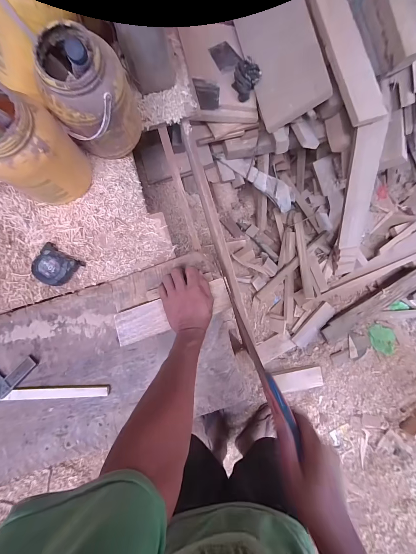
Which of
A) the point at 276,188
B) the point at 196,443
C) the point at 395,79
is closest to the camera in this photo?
the point at 395,79

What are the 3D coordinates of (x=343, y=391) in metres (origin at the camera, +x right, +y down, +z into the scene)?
(0.703, 0.595, 1.228)

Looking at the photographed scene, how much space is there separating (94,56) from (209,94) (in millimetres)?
445

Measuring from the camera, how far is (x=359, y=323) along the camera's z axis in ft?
3.82

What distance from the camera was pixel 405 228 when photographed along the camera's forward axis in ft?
3.79

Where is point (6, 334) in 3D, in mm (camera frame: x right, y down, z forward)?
(-466, 133, 548)

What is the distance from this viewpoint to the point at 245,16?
2.328ft

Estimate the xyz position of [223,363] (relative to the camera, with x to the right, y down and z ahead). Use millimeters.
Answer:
(35, 200, 545)

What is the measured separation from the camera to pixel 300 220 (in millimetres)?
1133

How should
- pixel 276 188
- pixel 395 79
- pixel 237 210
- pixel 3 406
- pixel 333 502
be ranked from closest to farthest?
pixel 333 502 → pixel 3 406 → pixel 395 79 → pixel 276 188 → pixel 237 210

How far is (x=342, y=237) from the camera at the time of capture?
101.9 centimetres

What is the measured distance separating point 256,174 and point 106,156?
620 millimetres

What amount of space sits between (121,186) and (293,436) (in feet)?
2.05

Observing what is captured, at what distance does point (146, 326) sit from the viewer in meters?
0.53

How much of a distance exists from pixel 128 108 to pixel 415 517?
6.817 feet

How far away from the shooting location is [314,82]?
66.6cm

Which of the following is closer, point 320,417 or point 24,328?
point 24,328

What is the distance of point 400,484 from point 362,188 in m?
1.48

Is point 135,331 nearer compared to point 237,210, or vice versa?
point 135,331

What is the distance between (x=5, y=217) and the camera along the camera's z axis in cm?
56.3

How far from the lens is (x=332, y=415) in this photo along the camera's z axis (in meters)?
1.23

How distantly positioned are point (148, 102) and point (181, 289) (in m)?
0.49

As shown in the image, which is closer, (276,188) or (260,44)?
(260,44)
